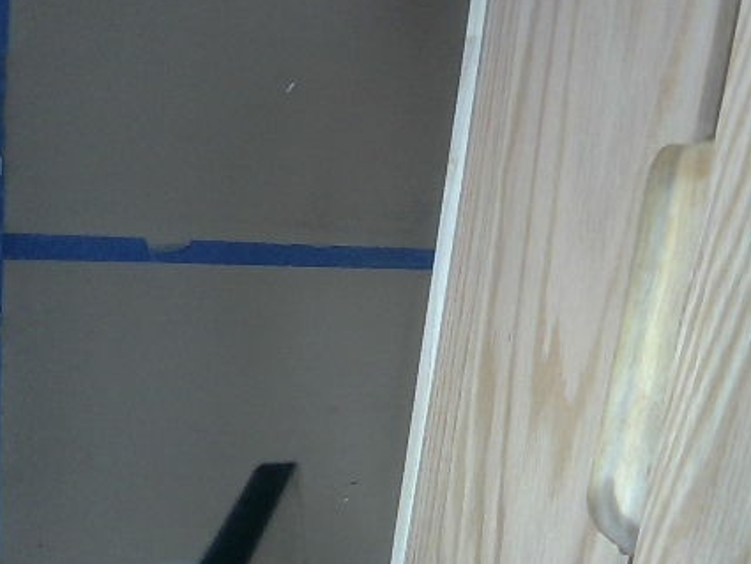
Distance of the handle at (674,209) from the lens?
24.4 centimeters
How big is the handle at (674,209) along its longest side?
12.3 centimeters
